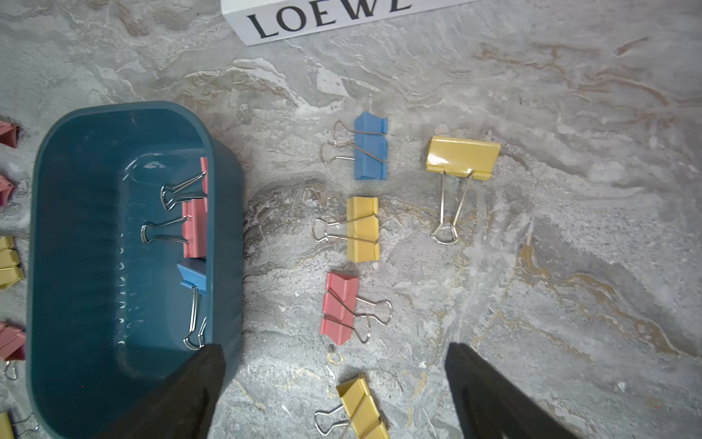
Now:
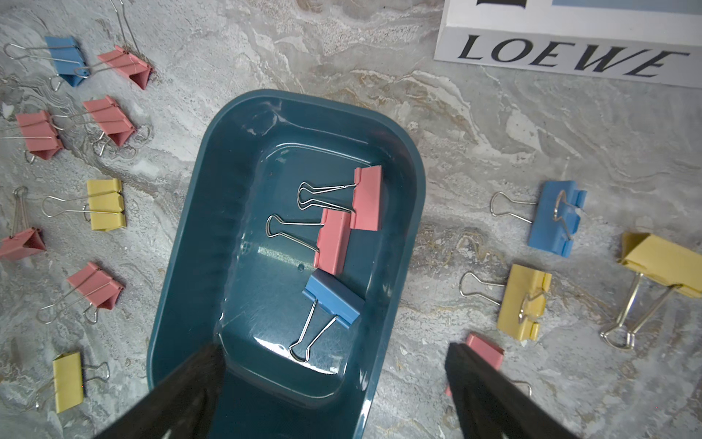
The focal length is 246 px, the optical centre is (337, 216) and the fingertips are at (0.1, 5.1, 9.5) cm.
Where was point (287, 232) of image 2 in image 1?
[160, 234]
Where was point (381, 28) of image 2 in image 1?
[199, 32]
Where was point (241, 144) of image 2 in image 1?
[87, 168]
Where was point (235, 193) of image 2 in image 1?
[100, 214]
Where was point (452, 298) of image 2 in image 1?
[310, 247]
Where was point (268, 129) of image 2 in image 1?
[112, 147]
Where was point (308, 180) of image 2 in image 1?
[167, 183]
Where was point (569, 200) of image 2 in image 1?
[365, 129]
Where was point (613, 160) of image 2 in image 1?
[405, 85]
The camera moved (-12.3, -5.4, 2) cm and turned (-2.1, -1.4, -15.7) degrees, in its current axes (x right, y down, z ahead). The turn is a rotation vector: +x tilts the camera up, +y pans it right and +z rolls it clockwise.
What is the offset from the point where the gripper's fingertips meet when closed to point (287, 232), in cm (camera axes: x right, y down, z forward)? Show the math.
Match in image 1: (160, 234)
Lens distortion: small
With the camera's turn undone = (160, 234) rotated by (2.1, 1.4, 15.7) degrees = (172, 178)
Shift in x = 172 - 287 = -115 px
Pixels from centre = 172 - 337 = -165 px
Depth = (focal length * move right - pixels from centre * move ahead) / shift = (246 * (-12.3) - (-165) * 2) / (-115) = (-3025.8 - (-330)) / (-115) = -2695.8 / (-115) = 23.4 cm
Right of the camera = (x - centre x) * depth / focal length = (287 - 337) * 23.4 / 246 = -4.8 cm
Down from the camera = (y - centre y) * depth / focal length = (232 - 216) * 23.4 / 246 = 1.5 cm
Offset = (right, down, depth) - fingertips = (-4.8, 1.5, 23.4) - (0.1, 5.1, 9.5) = (-4.9, -3.6, 13.9) cm
Between the fingers? no
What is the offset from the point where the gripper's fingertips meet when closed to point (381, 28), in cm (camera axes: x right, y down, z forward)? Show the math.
Match in image 1: (199, 32)
Lens distortion: small
With the camera's turn undone = (199, 32) rotated by (2.1, 1.4, 15.7) degrees = (260, -11)
Shift in x = 260 - 381 = -121 px
Pixels from centre = 260 - 337 = -77 px
Depth = (focal length * move right - pixels from centre * move ahead) / shift = (246 * (-12.3) - (-77) * 2) / (-121) = (-3025.8 - (-154)) / (-121) = -2871.8 / (-121) = 23.7 cm
Right of the camera: about 4.3 cm
Down from the camera: about -16.9 cm
Offset = (right, down, depth) - fingertips = (4.3, -16.9, 23.7) - (0.1, 5.1, 9.5) = (4.2, -22.0, 14.2) cm
Between the fingers? no
